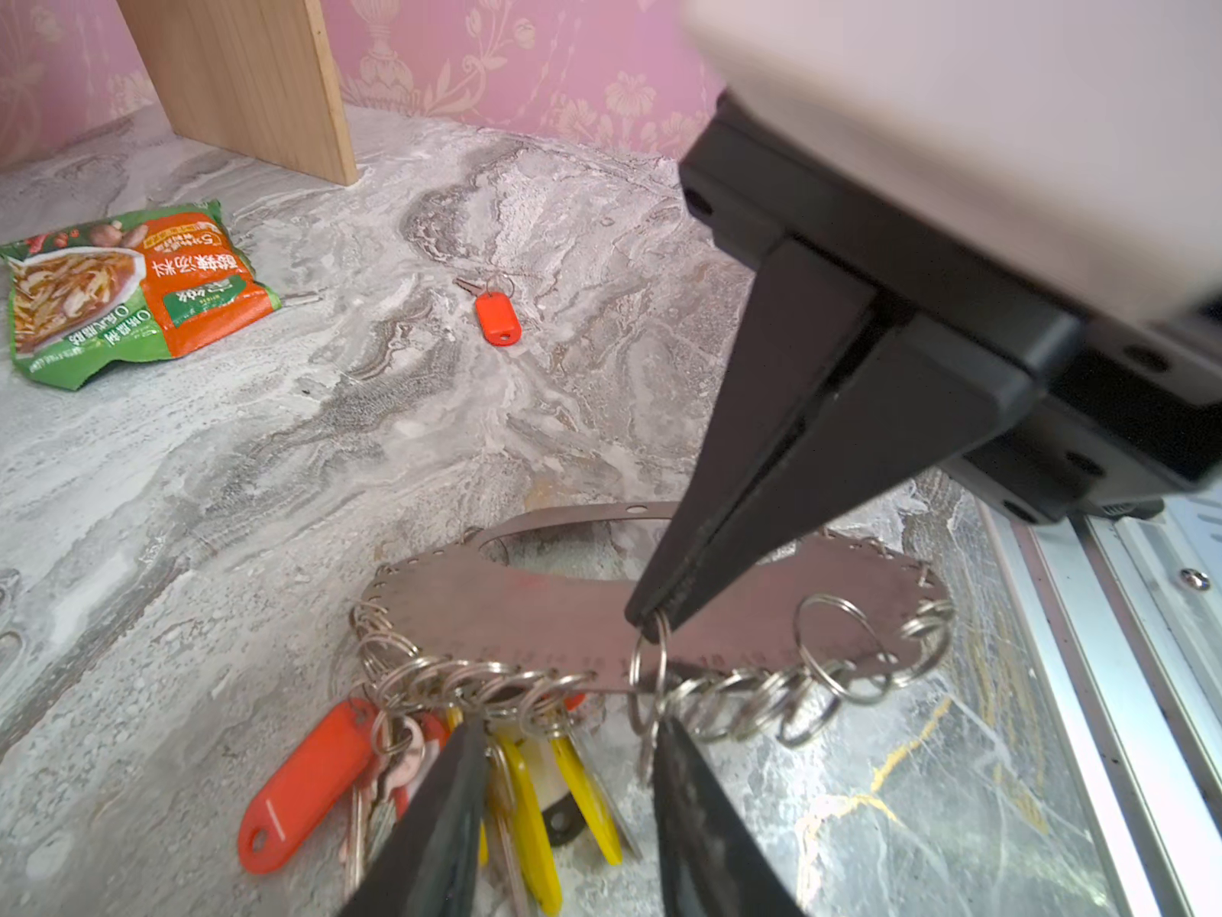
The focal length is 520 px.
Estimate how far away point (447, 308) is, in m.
0.326
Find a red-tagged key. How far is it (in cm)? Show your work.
Location: (332, 756)
Edge pixels: (282, 764), (332, 806)
Size in pixels = √((332 − 282)² + (806 − 764)²) = 65 px
Physical size ≈ 1.9 cm
Distance from the camera = focal length × physical size / size in pixels = 520 × 1.9 / 65 = 15.2 cm
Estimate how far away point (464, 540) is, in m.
0.218
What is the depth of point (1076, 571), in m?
0.229
